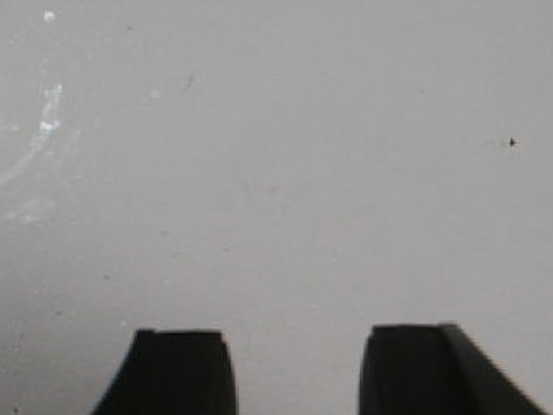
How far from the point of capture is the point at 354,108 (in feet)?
1.190

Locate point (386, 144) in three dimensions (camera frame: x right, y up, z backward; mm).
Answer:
(49, 28, -358)

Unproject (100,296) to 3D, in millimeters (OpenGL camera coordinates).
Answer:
(-66, -33, -306)

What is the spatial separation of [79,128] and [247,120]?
2.81 inches

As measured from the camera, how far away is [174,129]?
341mm

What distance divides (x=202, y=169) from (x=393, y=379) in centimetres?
24.8

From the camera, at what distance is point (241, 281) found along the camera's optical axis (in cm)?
31.8

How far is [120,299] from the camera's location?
1.005 feet

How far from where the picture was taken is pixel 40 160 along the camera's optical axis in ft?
1.063

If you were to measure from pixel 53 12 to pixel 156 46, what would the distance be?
0.047 metres

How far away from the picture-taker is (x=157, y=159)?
334 mm

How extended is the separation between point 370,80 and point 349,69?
0.011m

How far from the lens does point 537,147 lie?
1.223 feet

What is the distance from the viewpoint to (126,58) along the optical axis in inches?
13.85

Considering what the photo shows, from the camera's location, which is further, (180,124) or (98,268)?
(180,124)

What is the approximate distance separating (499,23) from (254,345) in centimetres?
20.9

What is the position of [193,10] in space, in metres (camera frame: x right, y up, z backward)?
(-0.038, 0.091, -0.369)

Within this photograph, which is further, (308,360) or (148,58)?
(148,58)

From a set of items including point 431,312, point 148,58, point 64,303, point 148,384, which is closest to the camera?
point 148,384

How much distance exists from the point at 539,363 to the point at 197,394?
0.265 meters

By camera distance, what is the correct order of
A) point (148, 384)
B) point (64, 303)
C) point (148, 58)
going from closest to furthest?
point (148, 384)
point (64, 303)
point (148, 58)

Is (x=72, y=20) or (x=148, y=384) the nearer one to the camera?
(x=148, y=384)

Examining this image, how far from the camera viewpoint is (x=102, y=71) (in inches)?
13.65
